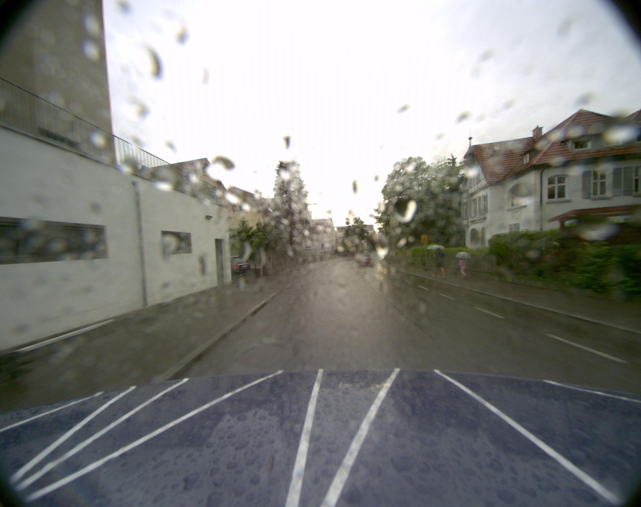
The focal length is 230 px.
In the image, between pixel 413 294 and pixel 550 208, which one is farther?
pixel 550 208

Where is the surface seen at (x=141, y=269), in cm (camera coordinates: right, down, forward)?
(-474, 34, 592)

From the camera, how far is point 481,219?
79.5ft

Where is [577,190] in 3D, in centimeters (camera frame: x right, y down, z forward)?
(1898, -481, 1669)

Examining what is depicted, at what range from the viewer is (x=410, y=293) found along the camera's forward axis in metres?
8.84

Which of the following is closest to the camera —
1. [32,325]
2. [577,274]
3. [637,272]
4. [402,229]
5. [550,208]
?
[32,325]

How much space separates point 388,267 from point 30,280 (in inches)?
894

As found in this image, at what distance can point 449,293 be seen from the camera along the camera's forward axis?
47.3ft

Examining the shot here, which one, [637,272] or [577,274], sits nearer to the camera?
[637,272]

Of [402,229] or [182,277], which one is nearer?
[182,277]

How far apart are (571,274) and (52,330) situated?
1309 centimetres

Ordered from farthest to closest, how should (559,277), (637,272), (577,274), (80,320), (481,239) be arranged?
(481,239)
(559,277)
(577,274)
(637,272)
(80,320)

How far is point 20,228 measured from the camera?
369 centimetres

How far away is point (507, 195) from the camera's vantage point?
21299 millimetres

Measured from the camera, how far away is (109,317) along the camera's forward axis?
16.7 feet

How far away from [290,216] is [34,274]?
3141cm

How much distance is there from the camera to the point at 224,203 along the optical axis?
84.4ft

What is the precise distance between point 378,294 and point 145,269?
302 inches

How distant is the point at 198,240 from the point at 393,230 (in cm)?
3119

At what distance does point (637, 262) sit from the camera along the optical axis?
531 centimetres

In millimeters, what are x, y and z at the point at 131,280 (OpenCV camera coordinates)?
(-4809, 606, 5694)

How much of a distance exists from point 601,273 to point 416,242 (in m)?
28.3

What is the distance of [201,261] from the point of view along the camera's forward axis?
8.72 meters
